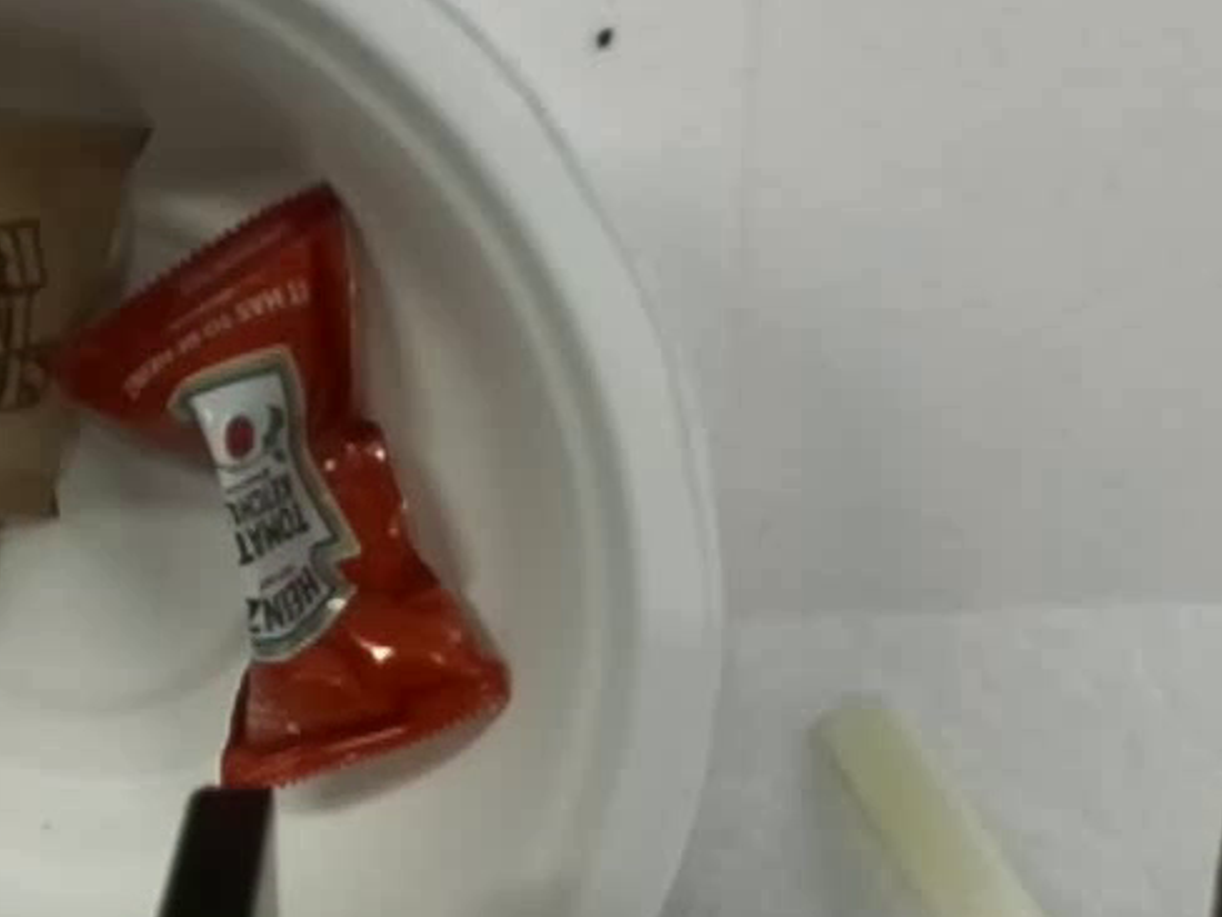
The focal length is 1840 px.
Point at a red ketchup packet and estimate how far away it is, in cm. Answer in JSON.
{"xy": [216, 367], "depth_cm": 20.8}
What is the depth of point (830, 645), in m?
0.22
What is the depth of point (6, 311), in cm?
20.6
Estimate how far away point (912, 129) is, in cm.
20.5
